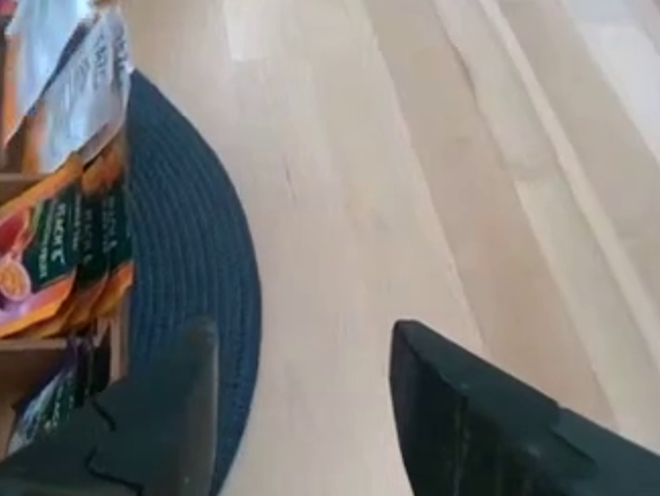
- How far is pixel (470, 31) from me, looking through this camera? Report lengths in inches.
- 17.5 in
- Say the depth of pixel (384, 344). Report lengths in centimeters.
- 30.6 cm
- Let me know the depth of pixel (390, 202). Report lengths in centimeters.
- 35.3 cm
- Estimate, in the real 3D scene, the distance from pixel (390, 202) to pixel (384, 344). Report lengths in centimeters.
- 8.3 cm
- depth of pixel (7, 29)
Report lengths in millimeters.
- 287 mm
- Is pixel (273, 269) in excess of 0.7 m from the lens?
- no
